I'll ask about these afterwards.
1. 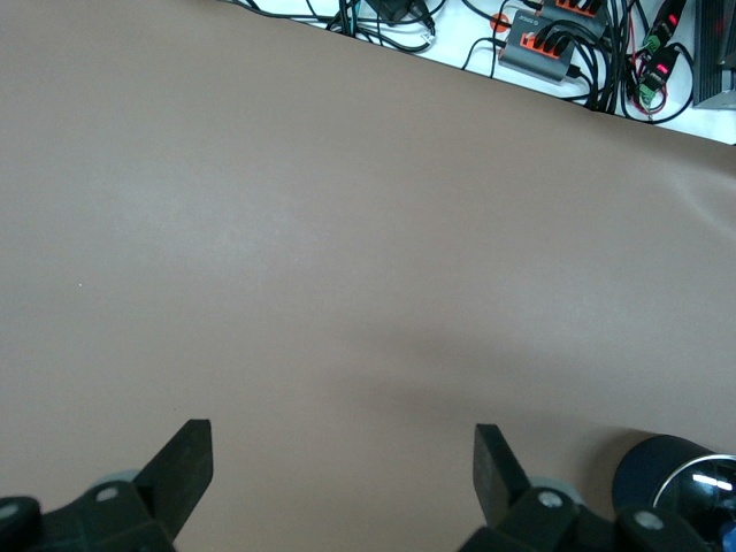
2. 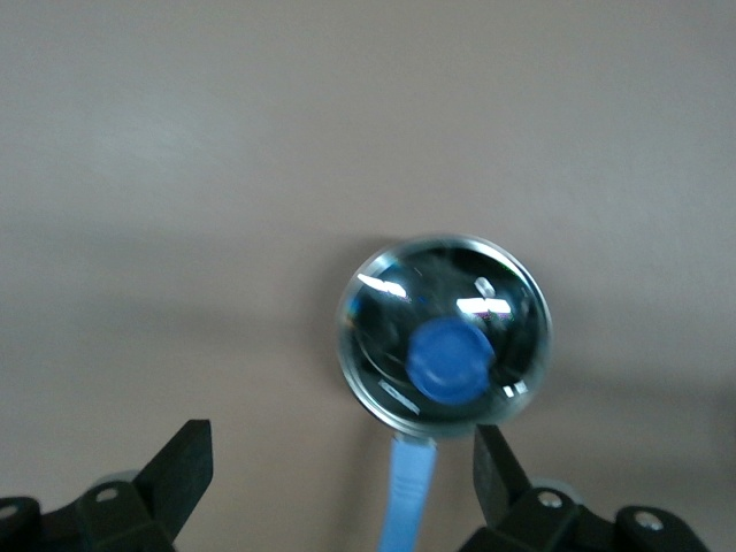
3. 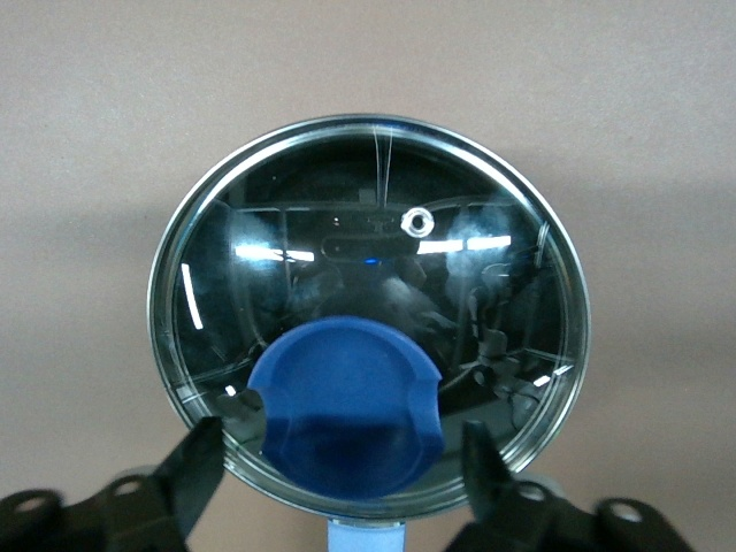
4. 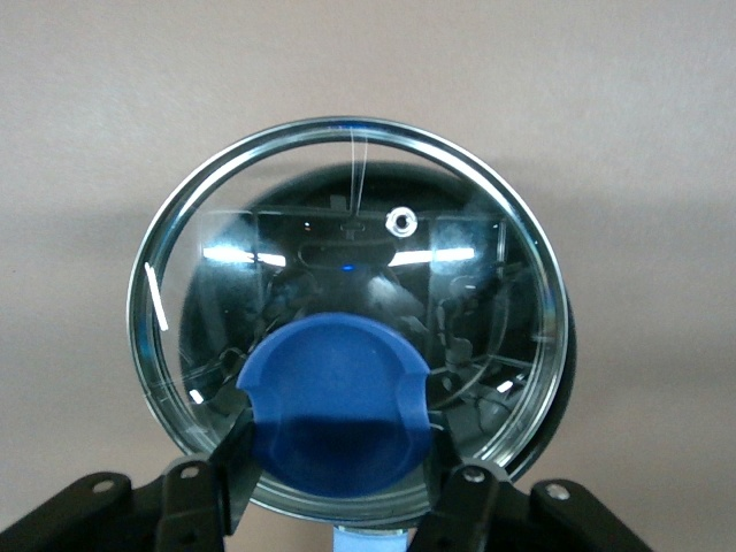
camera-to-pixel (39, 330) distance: 288 mm
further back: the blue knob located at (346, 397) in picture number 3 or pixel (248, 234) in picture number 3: pixel (248, 234) in picture number 3
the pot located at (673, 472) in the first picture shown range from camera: 541 mm
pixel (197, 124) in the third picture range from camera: 243 mm
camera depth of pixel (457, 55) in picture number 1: 627 mm
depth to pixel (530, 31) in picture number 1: 613 mm
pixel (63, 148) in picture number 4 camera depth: 260 mm
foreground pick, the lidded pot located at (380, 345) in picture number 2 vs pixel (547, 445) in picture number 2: the lidded pot located at (380, 345) in picture number 2
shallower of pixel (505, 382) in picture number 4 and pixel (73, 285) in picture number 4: pixel (505, 382) in picture number 4
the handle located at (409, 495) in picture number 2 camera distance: 381 mm
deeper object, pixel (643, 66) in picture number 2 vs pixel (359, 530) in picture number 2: pixel (359, 530) in picture number 2
